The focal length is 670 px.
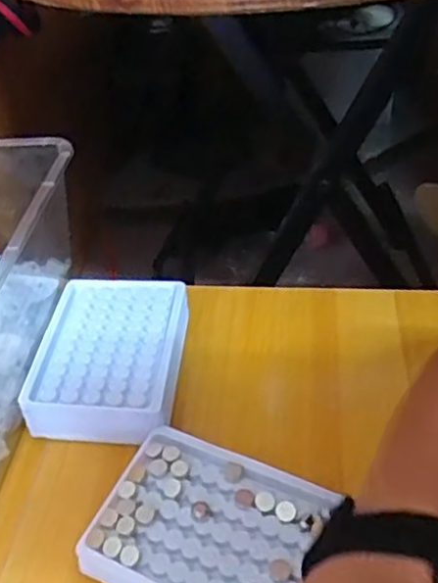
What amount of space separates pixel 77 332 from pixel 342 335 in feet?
0.67

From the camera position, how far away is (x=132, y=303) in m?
0.52

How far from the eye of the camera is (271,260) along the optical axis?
87.5 cm

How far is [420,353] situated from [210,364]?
0.16 m

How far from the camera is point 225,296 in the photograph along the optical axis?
0.57 meters

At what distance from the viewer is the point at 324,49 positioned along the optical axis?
4.912 feet

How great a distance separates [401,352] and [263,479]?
0.17m

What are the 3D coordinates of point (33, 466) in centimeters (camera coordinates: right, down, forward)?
(-12.7, 11.9, 45.5)

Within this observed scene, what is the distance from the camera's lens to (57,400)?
0.45 meters

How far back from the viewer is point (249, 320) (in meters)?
0.54

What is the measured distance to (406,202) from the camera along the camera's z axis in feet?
5.53

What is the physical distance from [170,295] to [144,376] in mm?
85

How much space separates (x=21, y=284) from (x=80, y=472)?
160 millimetres

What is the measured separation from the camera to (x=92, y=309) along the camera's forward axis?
1.705 feet

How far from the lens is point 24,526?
0.42m

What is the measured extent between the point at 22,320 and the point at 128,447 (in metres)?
0.13

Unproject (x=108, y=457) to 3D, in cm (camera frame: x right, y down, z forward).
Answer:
(-7.6, 11.2, 45.7)

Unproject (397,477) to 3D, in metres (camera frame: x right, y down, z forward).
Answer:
(0.077, 0.081, 0.306)
